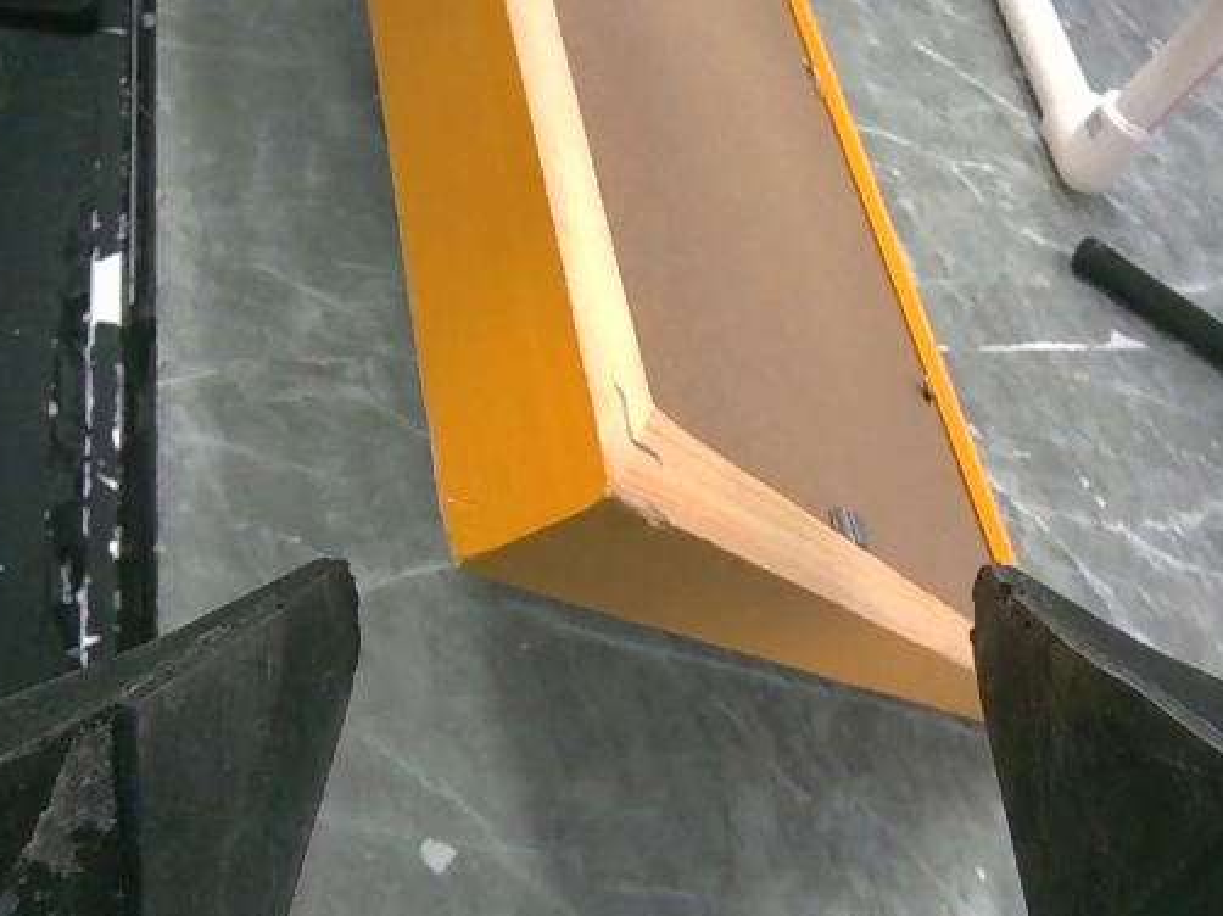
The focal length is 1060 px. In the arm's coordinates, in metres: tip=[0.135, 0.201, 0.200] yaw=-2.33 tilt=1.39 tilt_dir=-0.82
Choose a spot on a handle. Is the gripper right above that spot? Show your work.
Handle: pixel (1102, 264)
Where the gripper would land: (474, 834)
Offset right in the picture ≈ 0.271 m
Offset up in the picture ≈ 0.279 m
Picture right, in the arm's axes = (cos(yaw), sin(yaw)) = (cos(-2.33), sin(-2.33)) = (-0.688, -0.725)
Picture up, in the arm's axes = (-sin(yaw), cos(yaw)) = (0.725, -0.688)
Move = offset right × picture right + offset up × picture up = 0.271 × (-0.688, -0.725) + 0.279 × (0.725, -0.688) = (0.016, -0.388) m
Goal = tip + move = (0.135, 0.201) + (0.016, -0.388) = (0.151, -0.187) m
Distance to move = √(0.016² + (-0.388)²) = 0.388 m
Lined up (within 0.02 m)? 0.388 ≥ 0.02, so no
